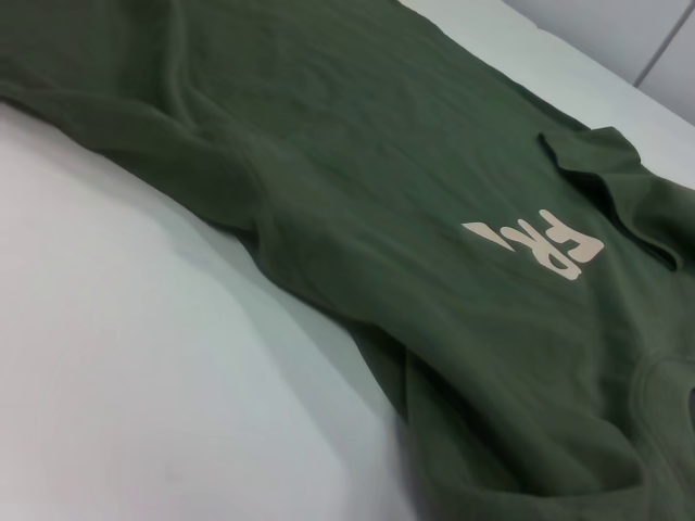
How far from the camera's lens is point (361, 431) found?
0.23 meters

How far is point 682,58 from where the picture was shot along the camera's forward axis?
34.20 inches

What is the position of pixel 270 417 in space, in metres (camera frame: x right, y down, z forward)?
(-0.023, 0.051, 0.223)

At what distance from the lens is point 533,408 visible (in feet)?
0.85

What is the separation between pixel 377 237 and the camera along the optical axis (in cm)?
32.1

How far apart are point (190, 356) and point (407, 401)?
81 mm

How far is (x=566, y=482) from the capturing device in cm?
23.0

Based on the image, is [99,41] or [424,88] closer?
[99,41]

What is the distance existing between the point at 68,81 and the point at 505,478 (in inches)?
10.49

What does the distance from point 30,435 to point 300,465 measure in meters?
0.08

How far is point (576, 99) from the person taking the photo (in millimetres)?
706

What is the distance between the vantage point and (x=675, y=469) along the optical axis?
271 millimetres

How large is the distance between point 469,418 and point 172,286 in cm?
12.2

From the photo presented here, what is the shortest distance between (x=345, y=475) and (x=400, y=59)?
1.391ft

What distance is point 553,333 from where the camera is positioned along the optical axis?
0.33 metres

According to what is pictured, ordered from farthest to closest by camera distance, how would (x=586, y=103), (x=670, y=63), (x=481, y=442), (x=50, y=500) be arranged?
1. (x=670, y=63)
2. (x=586, y=103)
3. (x=481, y=442)
4. (x=50, y=500)

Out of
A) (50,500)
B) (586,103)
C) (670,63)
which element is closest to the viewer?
(50,500)

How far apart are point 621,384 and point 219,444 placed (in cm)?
20.0

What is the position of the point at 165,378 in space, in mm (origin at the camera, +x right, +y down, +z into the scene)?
(-57, 37, 217)

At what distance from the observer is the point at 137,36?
392 mm

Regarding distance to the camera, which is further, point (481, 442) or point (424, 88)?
point (424, 88)

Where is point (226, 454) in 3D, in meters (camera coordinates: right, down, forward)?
(-0.035, 0.059, 0.205)

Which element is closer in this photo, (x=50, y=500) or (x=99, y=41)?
(x=50, y=500)
